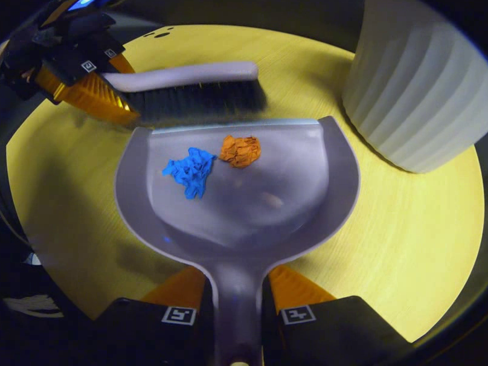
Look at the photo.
The crumpled orange paper ball near (240, 150) is approximately 37 millimetres in width.
The picture puts the lilac dustpan near (245, 219) at a depth of 152 millimetres.
The camera sees the crumpled orange paper ball near (240, 150) at a depth of 170 millimetres.
